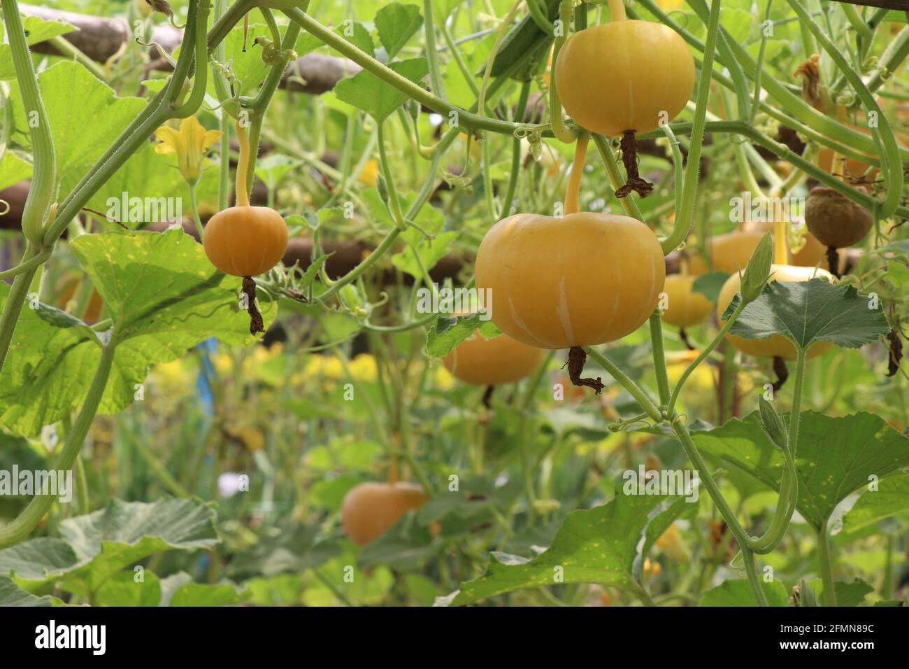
the yellow squash flower at (187, 145) grip opening: 6.0 cm
the pumpkin stem at (242, 166)–the yellow pumpkin at (571, 278) distance: 28.0 cm
the pumpkin stem at (242, 166) width (real): 0.9 cm
the pumpkin stem at (242, 166) maximum length: 6.6 cm
